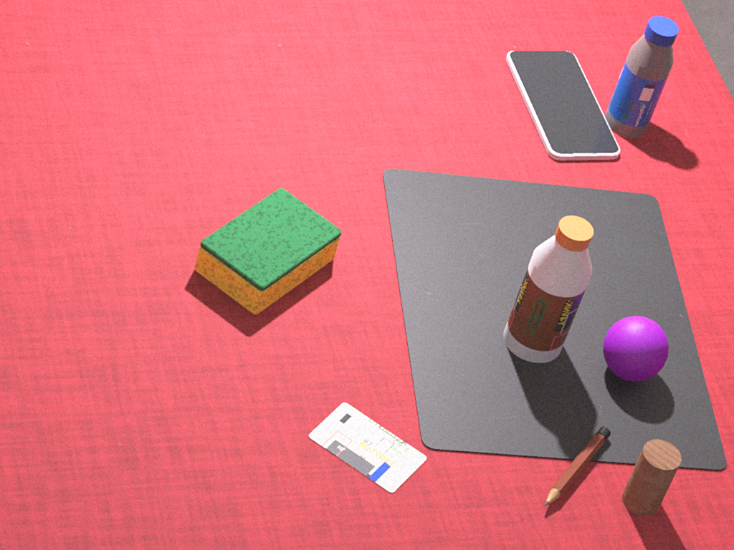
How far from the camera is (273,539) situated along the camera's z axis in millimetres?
1840

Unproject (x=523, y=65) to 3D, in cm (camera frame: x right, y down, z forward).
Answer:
(15.5, -20.8, 232.8)

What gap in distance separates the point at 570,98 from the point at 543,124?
5.6cm

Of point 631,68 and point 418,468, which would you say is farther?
point 631,68

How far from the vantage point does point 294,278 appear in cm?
203.1

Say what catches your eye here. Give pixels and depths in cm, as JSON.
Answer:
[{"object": "sponge", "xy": [267, 251], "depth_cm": 201.9}, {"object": "cylinder", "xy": [651, 477], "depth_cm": 191.3}]

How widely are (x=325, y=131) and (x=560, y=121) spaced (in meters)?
0.239

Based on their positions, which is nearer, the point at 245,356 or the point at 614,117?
the point at 245,356

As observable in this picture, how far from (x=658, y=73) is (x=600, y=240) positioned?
18.4 centimetres

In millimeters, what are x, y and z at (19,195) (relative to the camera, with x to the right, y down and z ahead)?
(-303, -70, 2052)

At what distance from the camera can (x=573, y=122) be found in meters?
2.281

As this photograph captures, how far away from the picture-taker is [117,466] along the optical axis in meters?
1.858

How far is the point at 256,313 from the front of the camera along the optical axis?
2.008 m

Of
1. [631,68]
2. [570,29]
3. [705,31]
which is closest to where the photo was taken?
[631,68]

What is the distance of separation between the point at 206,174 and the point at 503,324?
30.3 cm

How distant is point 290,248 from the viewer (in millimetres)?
2027

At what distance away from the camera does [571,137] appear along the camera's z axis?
2.264 m

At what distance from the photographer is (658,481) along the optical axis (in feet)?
6.281
